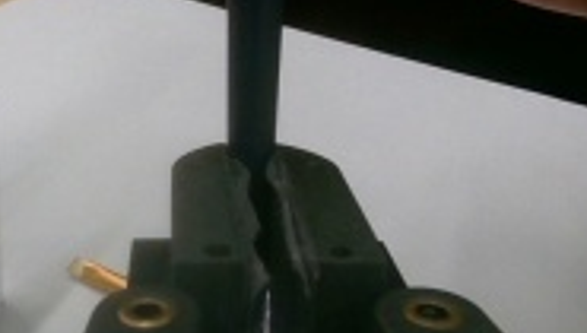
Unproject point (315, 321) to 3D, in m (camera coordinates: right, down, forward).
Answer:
(0.002, 0.015, 0.066)

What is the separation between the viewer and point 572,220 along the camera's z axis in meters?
0.35

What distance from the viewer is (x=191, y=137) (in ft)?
1.13

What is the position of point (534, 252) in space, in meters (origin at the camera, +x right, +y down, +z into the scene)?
(0.104, 0.038, 0.322)

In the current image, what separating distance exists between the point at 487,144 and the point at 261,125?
0.33 metres

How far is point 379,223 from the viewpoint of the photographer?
31.6 cm

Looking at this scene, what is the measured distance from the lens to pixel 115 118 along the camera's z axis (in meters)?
0.35

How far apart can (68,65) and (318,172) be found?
0.33 m

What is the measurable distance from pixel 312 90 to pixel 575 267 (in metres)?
0.17

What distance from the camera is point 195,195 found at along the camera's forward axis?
0.258ft

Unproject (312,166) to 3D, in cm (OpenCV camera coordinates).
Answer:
(0.2, 0.0, 8.8)

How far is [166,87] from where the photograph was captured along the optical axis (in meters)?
0.39

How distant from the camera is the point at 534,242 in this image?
1.076 ft

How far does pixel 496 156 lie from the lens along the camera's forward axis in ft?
1.27

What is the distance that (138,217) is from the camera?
11.17 inches
